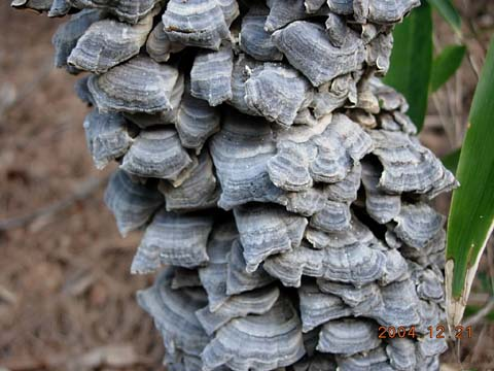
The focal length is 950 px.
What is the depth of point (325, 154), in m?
0.42
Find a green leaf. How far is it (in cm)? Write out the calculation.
Position in the image: (413, 61)
Opposite edges: (416, 8), (417, 128)
Size in the image = sqrt((417 - 416)^2 + (128 - 8)^2) = 120 px
Real size: about 6.5 cm
Depth = focal length * real size / size in the image = 950 * 6.5 / 120 = 51.5 cm
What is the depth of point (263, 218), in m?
0.43
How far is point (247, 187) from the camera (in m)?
0.42
